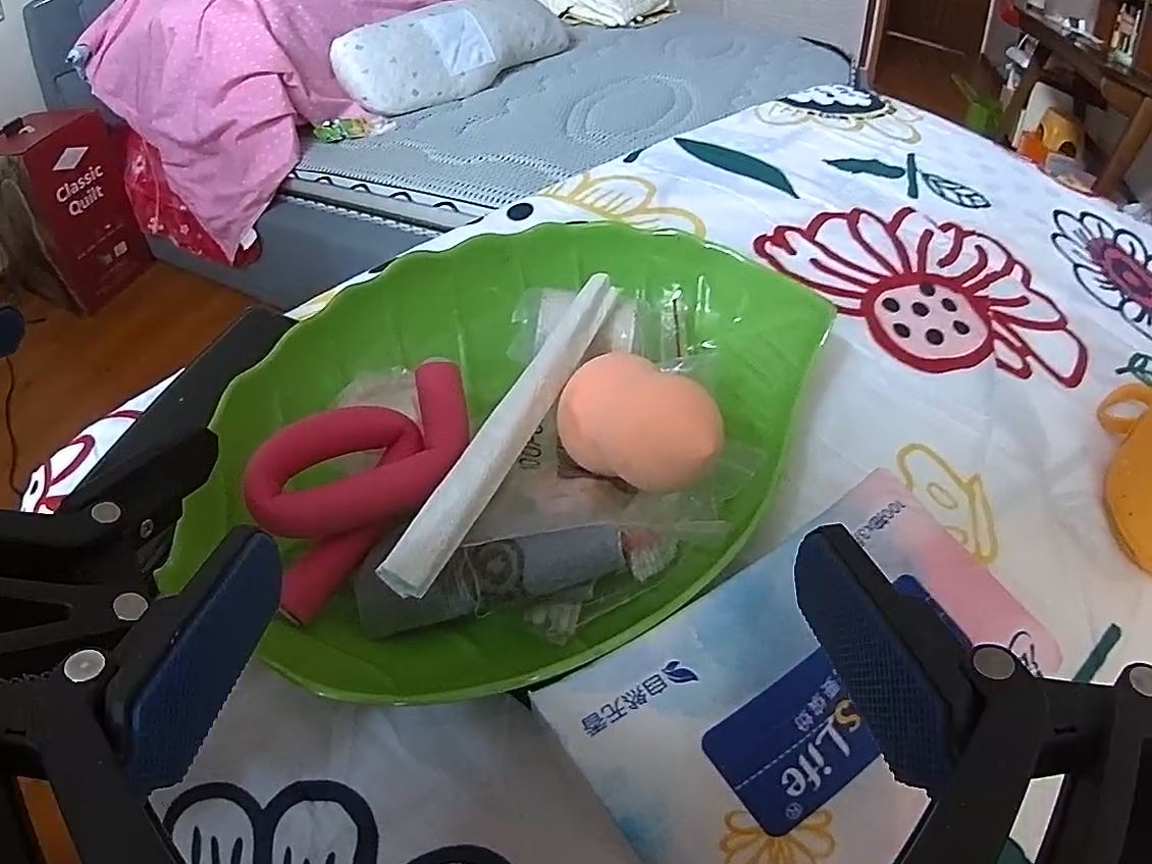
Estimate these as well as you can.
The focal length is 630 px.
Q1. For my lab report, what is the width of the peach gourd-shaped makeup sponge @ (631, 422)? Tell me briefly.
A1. Just about 3.2 centimeters.

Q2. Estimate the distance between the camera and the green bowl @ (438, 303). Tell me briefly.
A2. Maybe 26.0 centimeters.

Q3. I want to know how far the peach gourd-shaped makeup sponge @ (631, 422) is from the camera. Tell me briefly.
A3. Close to 16.9 centimeters.

